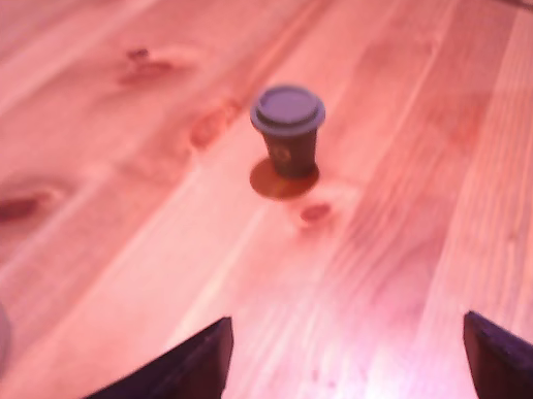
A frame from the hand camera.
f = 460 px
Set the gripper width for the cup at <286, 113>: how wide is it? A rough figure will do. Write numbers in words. three centimetres
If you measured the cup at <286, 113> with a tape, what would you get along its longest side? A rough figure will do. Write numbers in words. four centimetres
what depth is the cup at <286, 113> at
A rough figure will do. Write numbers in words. twenty-two centimetres
